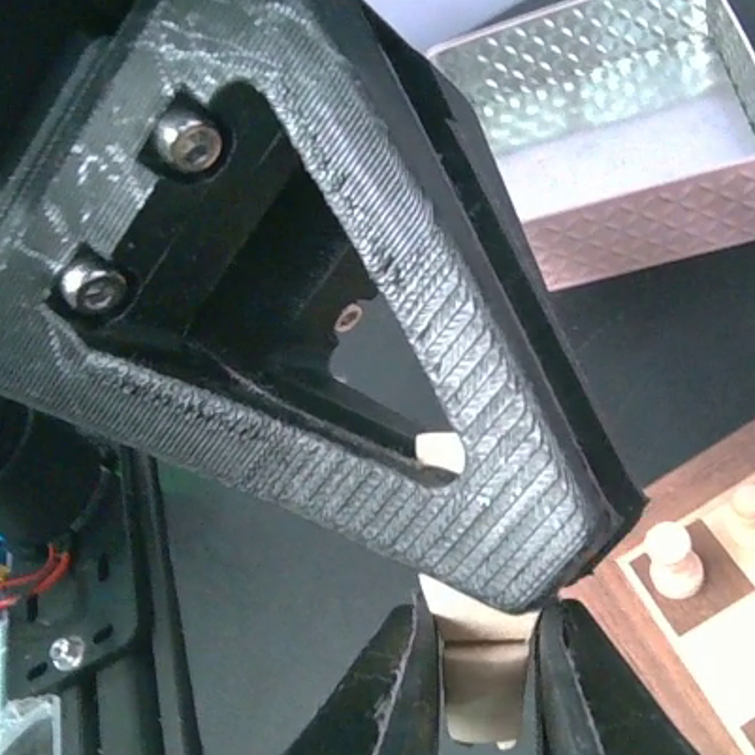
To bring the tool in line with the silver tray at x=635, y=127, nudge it right.
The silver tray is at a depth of 16.7 inches.
